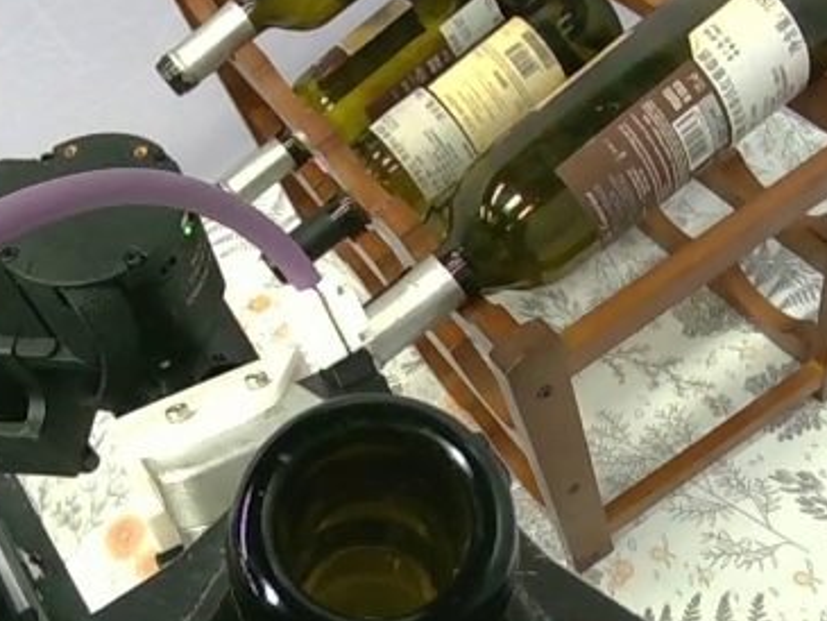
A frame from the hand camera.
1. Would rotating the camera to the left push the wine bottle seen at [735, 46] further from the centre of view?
yes
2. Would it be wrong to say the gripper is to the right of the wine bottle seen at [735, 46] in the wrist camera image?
yes
